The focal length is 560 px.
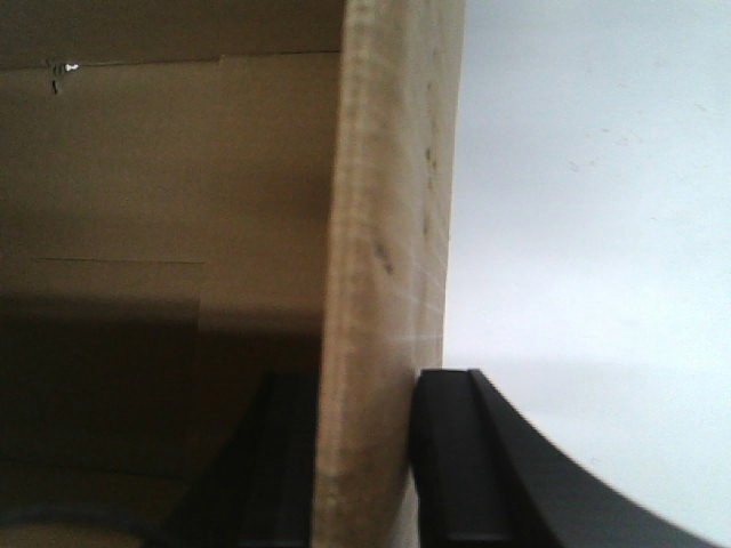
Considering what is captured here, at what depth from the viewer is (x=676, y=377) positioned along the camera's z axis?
33.8 cm

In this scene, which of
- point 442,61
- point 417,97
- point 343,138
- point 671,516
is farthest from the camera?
point 671,516

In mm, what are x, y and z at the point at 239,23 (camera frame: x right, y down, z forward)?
(-72, -132, 325)

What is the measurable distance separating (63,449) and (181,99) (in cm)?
22.7

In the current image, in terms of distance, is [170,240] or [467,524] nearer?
[467,524]

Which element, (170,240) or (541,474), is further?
(170,240)

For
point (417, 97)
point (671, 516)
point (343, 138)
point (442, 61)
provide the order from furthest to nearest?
point (671, 516)
point (442, 61)
point (417, 97)
point (343, 138)

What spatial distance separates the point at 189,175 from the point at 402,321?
296 mm

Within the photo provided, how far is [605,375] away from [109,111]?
36.1 centimetres

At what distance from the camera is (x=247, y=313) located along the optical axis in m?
0.343

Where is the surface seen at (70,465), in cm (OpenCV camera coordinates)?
(-17.1, 12.3, 33.0)

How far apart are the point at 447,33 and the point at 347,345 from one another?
0.476 ft

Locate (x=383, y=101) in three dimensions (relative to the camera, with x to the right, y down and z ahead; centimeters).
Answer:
(0.2, -2.0, 7.4)

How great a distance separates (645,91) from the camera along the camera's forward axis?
1.208 feet

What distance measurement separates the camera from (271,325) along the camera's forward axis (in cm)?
33.9

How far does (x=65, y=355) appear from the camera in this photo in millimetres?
362

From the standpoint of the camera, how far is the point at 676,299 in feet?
1.134

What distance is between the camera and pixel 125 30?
0.338 metres

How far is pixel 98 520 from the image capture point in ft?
0.952

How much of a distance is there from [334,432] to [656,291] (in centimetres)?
33.4

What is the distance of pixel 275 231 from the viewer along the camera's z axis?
13.77 inches

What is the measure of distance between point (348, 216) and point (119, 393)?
1.073 feet
